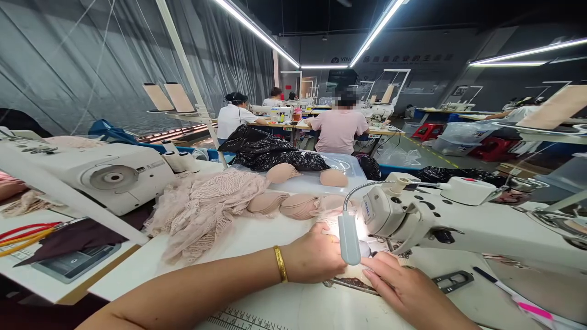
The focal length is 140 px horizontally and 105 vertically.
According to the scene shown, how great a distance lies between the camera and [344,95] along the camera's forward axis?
479.1cm

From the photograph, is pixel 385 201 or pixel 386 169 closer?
pixel 385 201

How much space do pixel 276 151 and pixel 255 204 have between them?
0.299 meters

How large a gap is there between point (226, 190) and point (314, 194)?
0.270m

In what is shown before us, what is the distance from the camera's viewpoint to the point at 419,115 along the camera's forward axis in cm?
356.8

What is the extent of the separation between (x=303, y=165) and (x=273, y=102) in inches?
84.65

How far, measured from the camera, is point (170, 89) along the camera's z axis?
16.99 inches

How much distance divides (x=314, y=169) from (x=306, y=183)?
0.283 ft

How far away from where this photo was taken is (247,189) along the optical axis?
441mm

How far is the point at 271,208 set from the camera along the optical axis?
398 millimetres

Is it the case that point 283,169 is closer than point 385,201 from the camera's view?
No

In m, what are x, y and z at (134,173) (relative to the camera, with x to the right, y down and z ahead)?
(-0.403, 0.030, 0.361)

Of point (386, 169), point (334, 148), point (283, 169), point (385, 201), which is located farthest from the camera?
point (334, 148)

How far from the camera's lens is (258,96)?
13.536ft

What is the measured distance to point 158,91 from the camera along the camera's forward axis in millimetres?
491

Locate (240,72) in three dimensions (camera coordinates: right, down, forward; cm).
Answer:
(-119.7, -280.3, 322.6)

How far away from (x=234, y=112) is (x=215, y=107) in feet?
7.361

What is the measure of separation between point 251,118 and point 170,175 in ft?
3.722

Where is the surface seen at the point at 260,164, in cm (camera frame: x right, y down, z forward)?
(-12.7, -0.2, 55.9)

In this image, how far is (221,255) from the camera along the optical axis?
294mm

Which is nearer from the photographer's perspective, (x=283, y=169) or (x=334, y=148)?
(x=283, y=169)

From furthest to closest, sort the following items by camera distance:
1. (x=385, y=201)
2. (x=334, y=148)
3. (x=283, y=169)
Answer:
(x=334, y=148)
(x=283, y=169)
(x=385, y=201)

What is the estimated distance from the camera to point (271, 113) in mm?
1625
